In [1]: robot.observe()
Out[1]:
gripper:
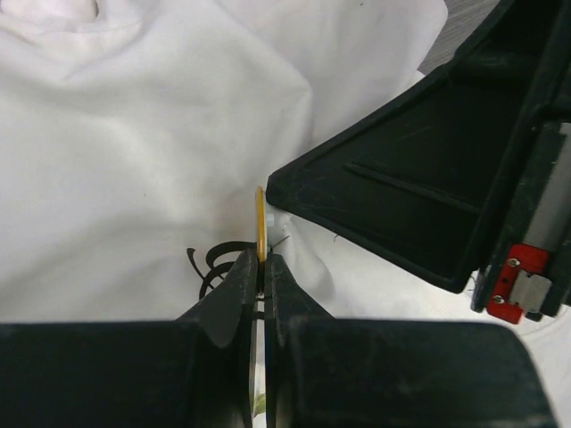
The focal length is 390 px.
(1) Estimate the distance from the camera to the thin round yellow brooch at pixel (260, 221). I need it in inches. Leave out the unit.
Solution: 5.8
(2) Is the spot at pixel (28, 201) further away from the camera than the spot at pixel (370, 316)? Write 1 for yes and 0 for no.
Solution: 0
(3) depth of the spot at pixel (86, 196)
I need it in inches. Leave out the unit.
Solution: 5.8
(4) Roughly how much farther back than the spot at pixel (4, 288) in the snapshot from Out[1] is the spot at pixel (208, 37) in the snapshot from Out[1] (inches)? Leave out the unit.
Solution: 1.2
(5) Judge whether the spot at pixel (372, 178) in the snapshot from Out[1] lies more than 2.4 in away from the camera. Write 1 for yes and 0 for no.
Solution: 1
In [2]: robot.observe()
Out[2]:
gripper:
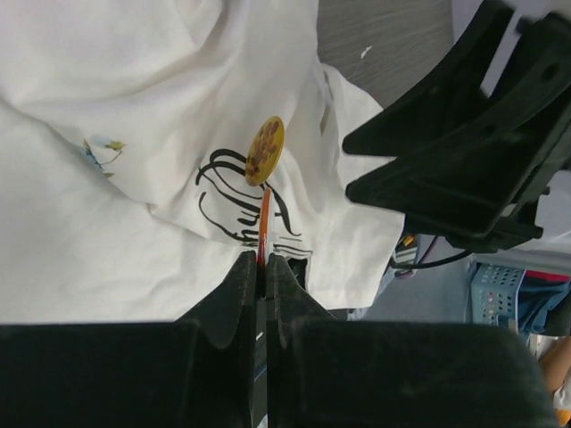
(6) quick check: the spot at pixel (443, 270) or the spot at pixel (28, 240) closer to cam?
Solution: spot at pixel (28, 240)
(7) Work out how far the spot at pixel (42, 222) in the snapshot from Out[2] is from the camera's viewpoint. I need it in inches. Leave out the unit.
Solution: 7.7
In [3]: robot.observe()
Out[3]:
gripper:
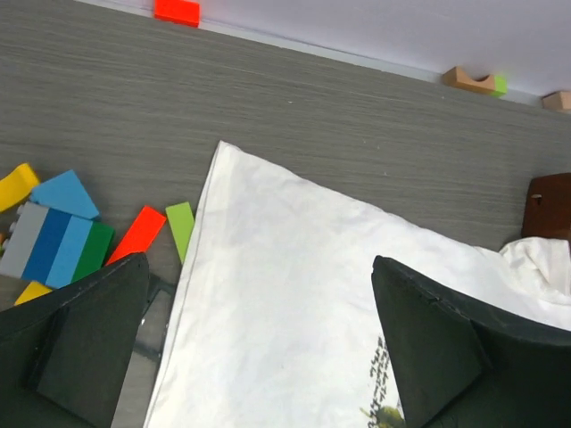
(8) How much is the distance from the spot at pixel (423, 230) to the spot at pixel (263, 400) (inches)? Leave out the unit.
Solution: 11.4
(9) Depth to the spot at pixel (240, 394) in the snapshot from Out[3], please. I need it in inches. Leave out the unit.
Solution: 15.4
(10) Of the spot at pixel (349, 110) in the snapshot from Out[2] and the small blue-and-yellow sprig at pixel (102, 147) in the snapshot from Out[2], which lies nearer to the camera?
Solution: small blue-and-yellow sprig at pixel (102, 147) in the snapshot from Out[2]
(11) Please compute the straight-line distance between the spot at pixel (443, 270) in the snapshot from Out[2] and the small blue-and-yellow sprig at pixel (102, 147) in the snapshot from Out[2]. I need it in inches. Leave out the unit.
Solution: 24.8
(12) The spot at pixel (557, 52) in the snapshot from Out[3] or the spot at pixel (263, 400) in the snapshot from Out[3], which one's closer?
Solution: spot at pixel (263, 400) in the snapshot from Out[3]
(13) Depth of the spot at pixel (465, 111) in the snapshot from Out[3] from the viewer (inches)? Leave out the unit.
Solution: 23.0
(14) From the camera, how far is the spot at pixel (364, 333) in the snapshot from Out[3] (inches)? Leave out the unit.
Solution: 17.9
